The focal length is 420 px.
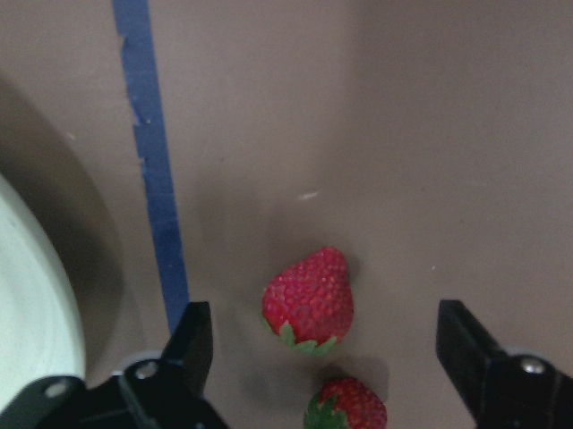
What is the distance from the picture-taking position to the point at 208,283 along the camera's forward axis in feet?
0.516

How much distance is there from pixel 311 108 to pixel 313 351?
0.080 meters

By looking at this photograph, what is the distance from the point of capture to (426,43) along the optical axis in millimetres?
126

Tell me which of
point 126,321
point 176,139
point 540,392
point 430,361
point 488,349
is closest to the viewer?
point 540,392

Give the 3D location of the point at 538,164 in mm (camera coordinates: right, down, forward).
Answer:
(85, -17, 145)

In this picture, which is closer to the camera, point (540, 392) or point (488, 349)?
point (540, 392)

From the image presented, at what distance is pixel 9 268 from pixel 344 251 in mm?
113

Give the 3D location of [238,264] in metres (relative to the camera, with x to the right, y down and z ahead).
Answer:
(-0.020, 0.019, 0.155)

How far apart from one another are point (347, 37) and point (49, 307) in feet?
0.420

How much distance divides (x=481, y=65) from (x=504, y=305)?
97 millimetres

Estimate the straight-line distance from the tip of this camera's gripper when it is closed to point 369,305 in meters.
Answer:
0.020

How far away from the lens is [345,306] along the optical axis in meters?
0.142

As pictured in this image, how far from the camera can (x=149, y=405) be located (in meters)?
0.087

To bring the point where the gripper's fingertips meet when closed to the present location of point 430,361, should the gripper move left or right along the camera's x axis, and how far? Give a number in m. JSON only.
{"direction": "right", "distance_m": 0.048}

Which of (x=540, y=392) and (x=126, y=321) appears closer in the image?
(x=540, y=392)

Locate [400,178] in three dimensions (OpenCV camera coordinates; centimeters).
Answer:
(3.7, -1.2, 14.4)

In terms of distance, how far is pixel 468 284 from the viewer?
0.542 ft

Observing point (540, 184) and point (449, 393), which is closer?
point (540, 184)

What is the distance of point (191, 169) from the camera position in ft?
0.453

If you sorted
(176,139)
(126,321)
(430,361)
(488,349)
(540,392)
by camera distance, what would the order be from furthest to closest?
(430,361) → (126,321) → (176,139) → (488,349) → (540,392)

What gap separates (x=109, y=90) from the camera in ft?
0.414

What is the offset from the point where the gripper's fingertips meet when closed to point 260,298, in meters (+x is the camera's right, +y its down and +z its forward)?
(-0.024, -0.006, 0.003)

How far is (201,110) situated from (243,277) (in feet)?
0.208

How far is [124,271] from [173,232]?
0.024m

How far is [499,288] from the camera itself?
167mm

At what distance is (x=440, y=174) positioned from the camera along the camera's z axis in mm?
144

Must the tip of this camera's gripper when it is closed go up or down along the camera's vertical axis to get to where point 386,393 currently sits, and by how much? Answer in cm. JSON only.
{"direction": "down", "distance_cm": 4.3}
